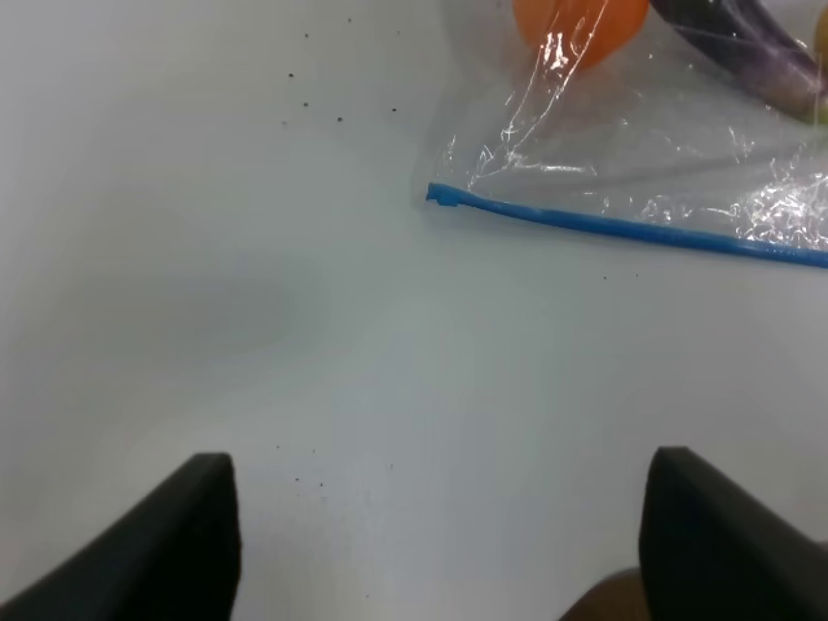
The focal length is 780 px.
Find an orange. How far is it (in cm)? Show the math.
Pixel: (562, 25)
Opposite edges: (522, 34), (634, 34)
Apparent size = 634 - 522 = 112 px
Real size ≈ 6.2 cm
Distance from the camera = focal length · real size / apparent size = 780 · 6.2 / 112 = 43.2 cm
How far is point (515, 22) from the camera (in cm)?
45.7
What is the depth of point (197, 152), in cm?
43.5
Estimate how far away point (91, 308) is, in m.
0.411
